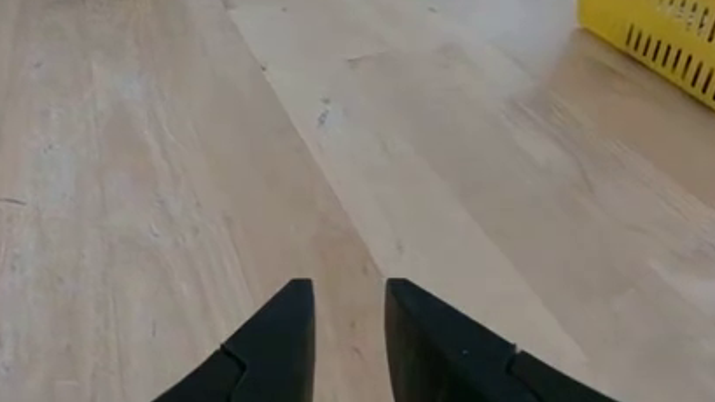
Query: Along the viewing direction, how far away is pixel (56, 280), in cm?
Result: Close to 19.6 cm.
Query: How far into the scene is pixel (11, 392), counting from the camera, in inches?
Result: About 6.4 in.
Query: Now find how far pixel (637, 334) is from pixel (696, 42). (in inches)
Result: Roughly 6.8 in in a straight line.
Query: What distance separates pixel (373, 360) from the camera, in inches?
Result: I'd say 7.1 in.
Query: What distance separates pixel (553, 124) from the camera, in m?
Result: About 0.290 m from the camera.
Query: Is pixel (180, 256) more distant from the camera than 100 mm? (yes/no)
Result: Yes
